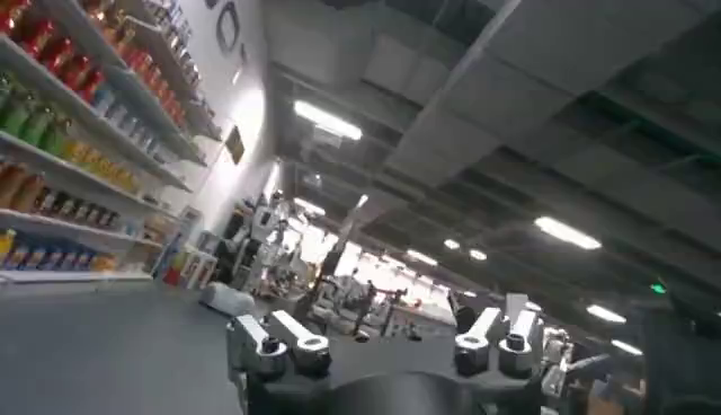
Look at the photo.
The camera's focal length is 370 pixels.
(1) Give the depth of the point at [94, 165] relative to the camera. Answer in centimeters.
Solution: 249.9 cm
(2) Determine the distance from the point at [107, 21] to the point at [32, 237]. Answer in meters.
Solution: 1.388 m
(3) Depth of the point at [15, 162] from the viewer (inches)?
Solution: 74.2 in
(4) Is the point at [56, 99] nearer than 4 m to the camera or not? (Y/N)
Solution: Y
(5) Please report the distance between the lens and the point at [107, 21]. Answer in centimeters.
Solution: 198.2 cm
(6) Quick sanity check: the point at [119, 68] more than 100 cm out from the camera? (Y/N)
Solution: Y
